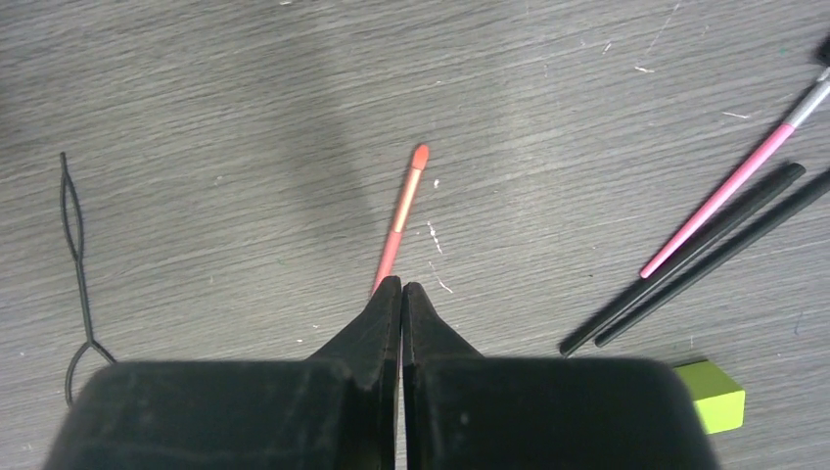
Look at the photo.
Were this image turned on its side clockwise, would the red pencil located at (422, 152) be shown above or below the pink pencil located at (807, 105)? above
Which side of the red pencil located at (422, 152), right or left in the image, would need padding to protect it from a sideways knock against the pink pencil located at (807, 105)? right
